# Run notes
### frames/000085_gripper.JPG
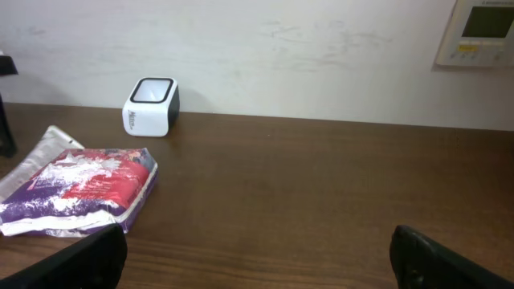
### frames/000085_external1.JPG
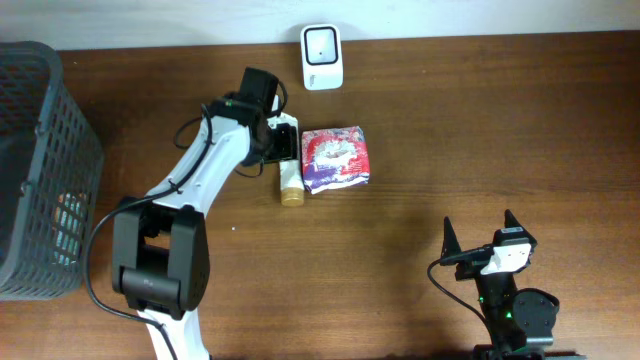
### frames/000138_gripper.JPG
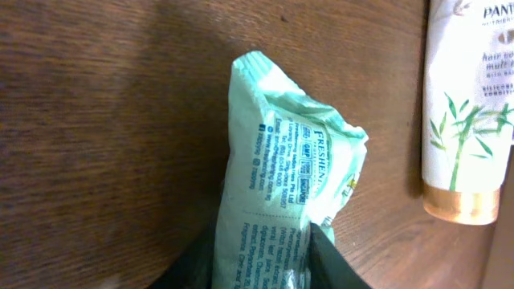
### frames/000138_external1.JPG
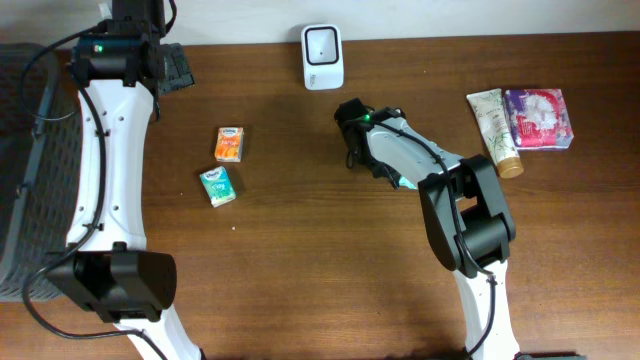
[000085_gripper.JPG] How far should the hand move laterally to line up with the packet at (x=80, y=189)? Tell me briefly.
19 cm left, approximately.
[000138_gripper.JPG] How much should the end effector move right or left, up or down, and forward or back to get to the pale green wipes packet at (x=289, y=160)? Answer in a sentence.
Head 1 cm right, 3 cm up and 0 cm back.
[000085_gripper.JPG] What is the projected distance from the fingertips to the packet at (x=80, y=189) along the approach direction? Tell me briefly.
Approximately 17 cm.
